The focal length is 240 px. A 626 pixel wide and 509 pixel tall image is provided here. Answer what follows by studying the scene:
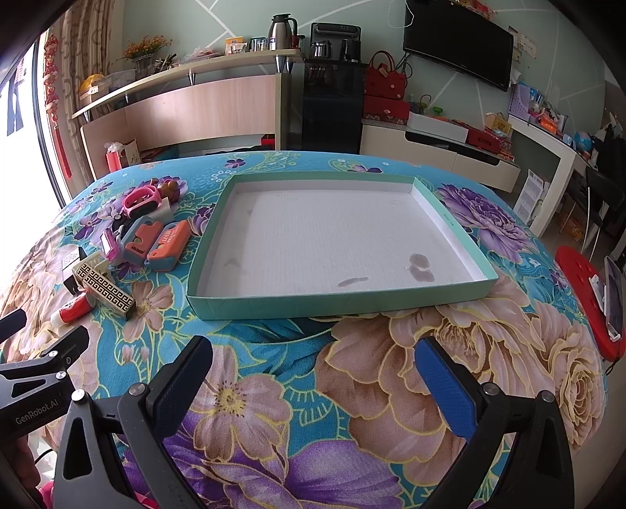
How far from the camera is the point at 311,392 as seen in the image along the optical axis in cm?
15.2

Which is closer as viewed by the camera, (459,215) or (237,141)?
(459,215)

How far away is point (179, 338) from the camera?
0.568 feet

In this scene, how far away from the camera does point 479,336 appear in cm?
18.0

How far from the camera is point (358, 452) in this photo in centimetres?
12.0

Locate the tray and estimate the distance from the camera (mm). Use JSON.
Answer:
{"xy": [337, 304], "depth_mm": 185}

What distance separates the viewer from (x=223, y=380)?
6.00 inches

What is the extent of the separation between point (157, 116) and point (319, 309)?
5.856 feet

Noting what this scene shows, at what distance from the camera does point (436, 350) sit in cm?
9.0

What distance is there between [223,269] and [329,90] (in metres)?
1.22

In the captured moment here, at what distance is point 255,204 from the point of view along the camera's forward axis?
1.049ft

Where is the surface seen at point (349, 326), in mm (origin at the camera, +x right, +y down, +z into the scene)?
(31, 47, 192)

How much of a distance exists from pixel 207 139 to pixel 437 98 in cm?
172.2

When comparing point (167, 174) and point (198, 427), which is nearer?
point (198, 427)

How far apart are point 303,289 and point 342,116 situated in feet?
4.05

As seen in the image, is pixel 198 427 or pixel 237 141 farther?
pixel 237 141

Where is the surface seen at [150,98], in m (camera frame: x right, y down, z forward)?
(-1.088, -1.152, 1.031)

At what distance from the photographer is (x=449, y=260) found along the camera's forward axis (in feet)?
0.83
